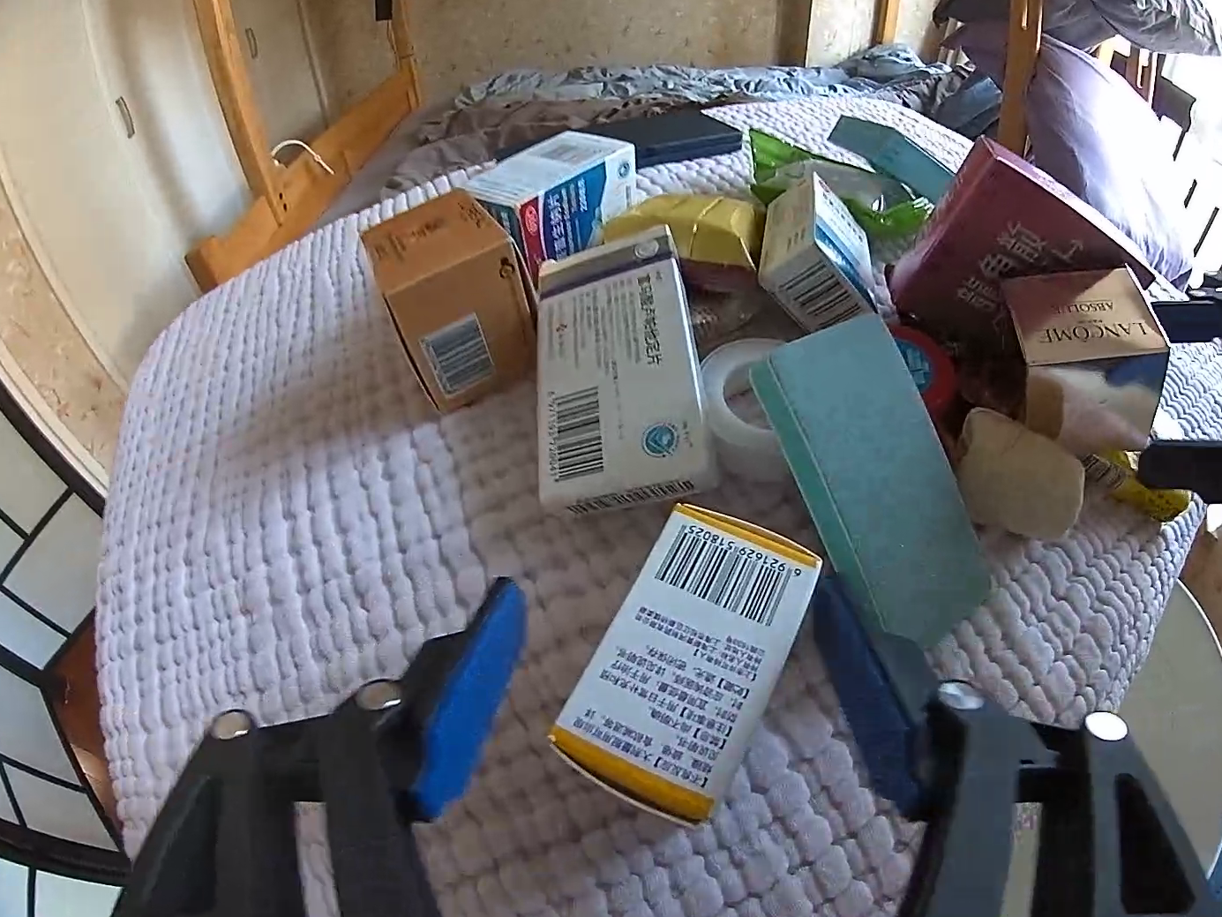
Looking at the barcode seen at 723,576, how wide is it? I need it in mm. I'd put it at 14 mm.
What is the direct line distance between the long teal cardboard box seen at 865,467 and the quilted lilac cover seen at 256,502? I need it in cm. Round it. The distance is about 22 cm.
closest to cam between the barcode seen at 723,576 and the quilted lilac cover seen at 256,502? The barcode, by the look of it.
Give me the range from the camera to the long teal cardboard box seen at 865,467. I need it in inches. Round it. Estimated at 6 in.
